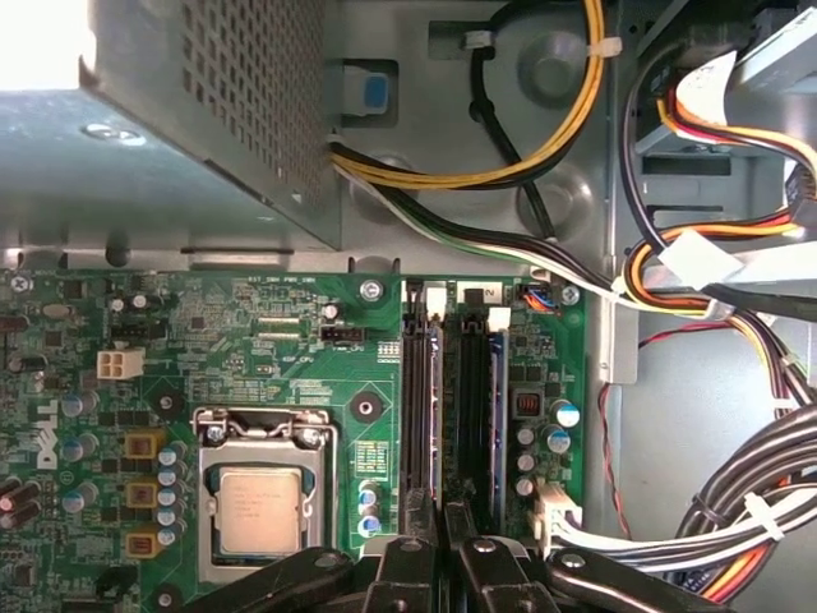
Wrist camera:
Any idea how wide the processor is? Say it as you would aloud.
Three centimetres.

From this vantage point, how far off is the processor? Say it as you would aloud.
Eighteen centimetres.

